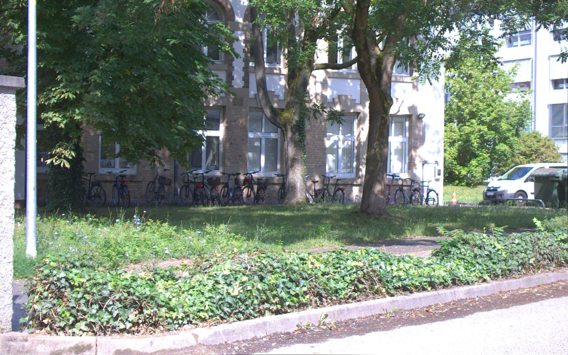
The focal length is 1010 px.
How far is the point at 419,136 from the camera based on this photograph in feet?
120

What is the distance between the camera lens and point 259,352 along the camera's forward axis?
7545mm

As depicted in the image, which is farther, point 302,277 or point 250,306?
point 302,277

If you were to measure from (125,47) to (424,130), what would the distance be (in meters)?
19.0

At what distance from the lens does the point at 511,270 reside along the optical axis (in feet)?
38.7

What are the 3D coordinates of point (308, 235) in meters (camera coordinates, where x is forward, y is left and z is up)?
(16.42, -0.42, -0.99)

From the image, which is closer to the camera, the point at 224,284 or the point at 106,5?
the point at 224,284

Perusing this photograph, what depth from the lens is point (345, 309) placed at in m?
8.89

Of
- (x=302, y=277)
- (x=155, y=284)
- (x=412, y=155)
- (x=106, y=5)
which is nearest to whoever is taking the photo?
(x=155, y=284)

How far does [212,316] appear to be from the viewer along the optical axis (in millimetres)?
7859

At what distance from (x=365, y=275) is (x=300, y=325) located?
1.23m

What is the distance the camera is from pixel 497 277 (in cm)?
1142

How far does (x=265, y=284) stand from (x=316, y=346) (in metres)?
0.76

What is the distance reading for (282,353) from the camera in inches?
296

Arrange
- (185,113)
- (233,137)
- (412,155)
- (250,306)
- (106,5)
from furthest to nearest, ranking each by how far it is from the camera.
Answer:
(412,155) → (233,137) → (185,113) → (106,5) → (250,306)

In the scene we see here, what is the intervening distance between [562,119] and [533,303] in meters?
56.0

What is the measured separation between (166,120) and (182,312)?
11.3 metres

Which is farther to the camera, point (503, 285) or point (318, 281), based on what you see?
point (503, 285)

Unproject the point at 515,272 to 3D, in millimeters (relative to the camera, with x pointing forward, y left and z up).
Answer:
(11821, -2724, -1138)

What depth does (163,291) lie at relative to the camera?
7.56 meters

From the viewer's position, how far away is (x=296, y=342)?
7.99 m

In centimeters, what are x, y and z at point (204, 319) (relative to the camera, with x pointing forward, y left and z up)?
(780, 59, -111)

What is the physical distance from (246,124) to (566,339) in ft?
83.6
